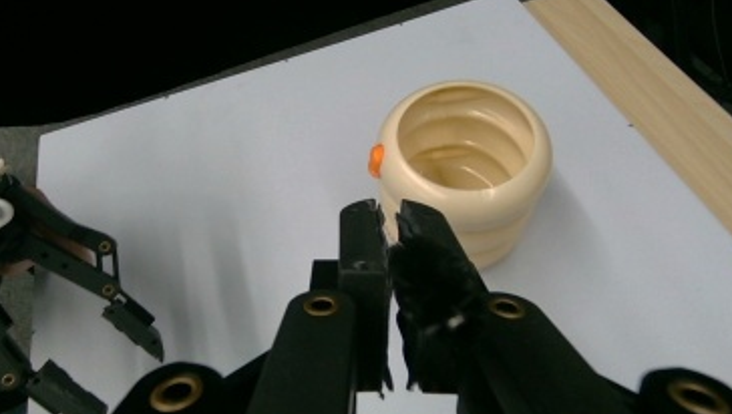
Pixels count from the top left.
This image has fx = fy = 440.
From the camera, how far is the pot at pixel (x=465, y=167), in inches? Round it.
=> It's 14 inches away.
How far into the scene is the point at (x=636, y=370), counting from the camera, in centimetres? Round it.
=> Around 28 centimetres.
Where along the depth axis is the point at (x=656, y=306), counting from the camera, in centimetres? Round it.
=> About 30 centimetres.
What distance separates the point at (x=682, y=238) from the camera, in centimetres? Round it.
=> Around 32 centimetres.
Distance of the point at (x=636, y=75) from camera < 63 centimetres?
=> Yes.
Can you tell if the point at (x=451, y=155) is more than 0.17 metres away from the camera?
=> Yes.
